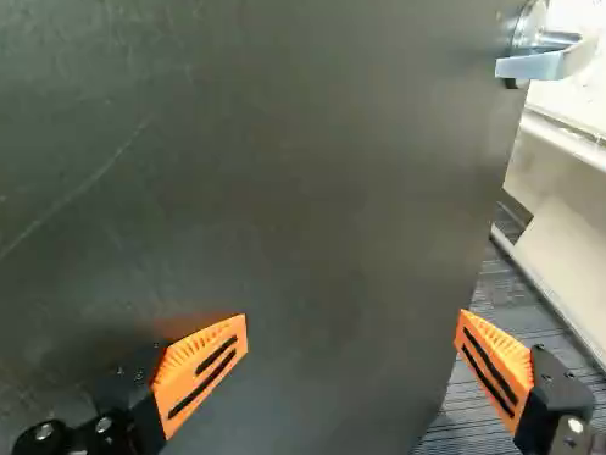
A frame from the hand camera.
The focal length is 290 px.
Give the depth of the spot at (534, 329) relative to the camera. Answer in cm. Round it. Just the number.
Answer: 103
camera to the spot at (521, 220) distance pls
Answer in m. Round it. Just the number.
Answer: 1.55
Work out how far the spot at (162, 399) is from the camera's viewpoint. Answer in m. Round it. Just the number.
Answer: 0.12
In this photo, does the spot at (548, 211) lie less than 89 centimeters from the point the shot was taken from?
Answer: no
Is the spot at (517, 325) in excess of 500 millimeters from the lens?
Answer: yes
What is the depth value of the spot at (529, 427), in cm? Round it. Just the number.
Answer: 10
